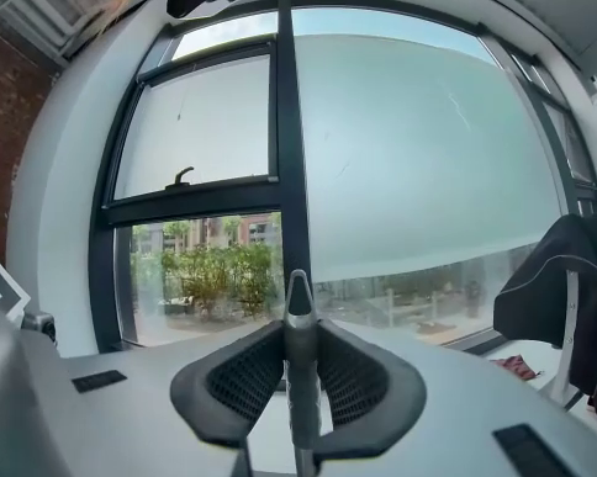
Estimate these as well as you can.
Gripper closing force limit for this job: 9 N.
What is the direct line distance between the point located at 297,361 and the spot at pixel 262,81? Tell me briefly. Estimated: 91.0 cm.
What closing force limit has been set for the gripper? The gripper's closing force limit is 9 N.
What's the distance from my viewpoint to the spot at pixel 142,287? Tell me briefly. Roughly 65.7 cm.
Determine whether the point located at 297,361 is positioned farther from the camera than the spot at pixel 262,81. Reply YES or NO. NO
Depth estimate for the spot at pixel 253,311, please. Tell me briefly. Estimated at 61.5 cm.
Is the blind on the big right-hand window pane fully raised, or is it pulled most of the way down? Pulled most of the way down
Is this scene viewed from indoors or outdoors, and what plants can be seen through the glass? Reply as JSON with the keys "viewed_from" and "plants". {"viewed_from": "indoors", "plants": "green bushes"}
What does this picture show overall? A wide-angle indoor view over a pale table towards large dark-framed windows with blinds, with a dark two-fingered gripper in the foreground and greenery outside.
